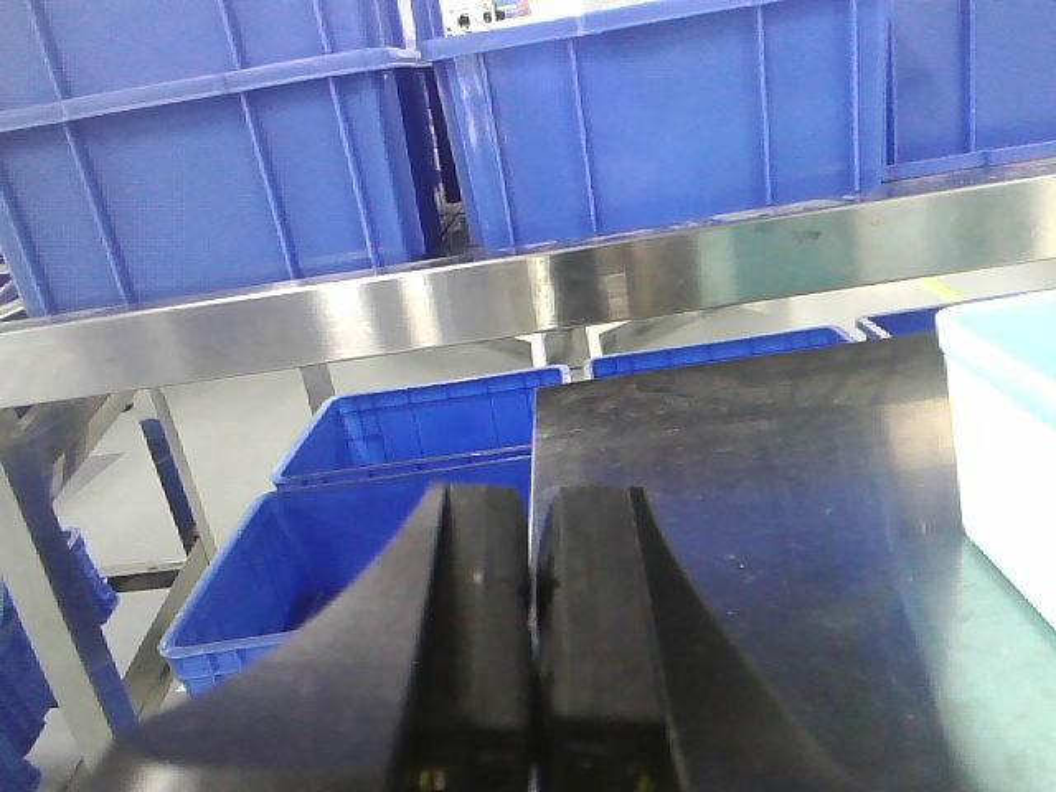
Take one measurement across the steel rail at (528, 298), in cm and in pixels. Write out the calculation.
Physical span: about 5.6 cm
Endpoints: (523, 256), (533, 332)
Span in pixels = sqrt((533 - 523)^2 + (332 - 256)^2) = 77 px
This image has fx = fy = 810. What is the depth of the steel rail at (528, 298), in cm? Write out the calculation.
Depth = focal length * physical span / span in pixels = 810 * 5.6 / 77 = 58.9 cm
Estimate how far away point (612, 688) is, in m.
0.08
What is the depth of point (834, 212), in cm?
57.2
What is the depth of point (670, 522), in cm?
41.5
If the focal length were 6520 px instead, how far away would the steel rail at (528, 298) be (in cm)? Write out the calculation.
Depth = focal length * physical span / span in pixels = 6520 * 5.6 / 77 = 474.2 cm
